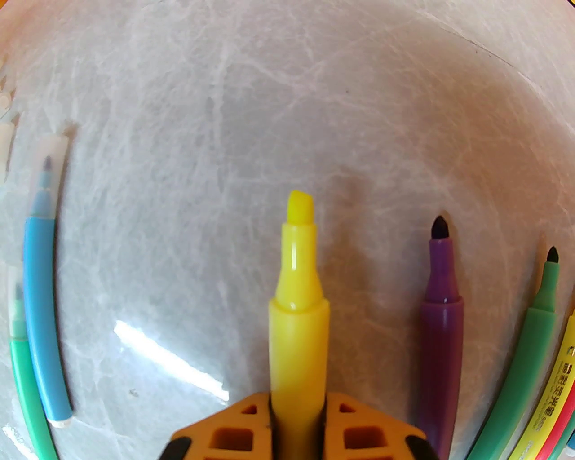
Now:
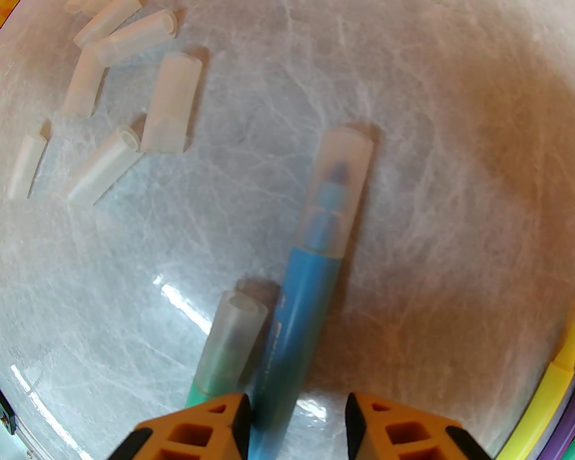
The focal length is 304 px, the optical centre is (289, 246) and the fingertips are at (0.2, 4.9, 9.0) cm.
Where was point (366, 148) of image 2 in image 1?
[63, 141]
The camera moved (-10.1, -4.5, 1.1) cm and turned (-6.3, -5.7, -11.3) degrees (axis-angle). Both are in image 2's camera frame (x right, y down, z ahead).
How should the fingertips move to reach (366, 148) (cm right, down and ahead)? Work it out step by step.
In image 1: (63, 141)
Lens distortion: too large to triangulate
Estimated depth: about 9.1 cm
Right of the camera: about 2.5 cm
Down from the camera: about -3.1 cm
Offset = (right, down, depth) - fingertips = (2.5, -3.1, 9.1) - (0.2, 4.9, 9.0) = (2.3, -8.0, 0.1) cm
Is that point where the fingertips would close? no
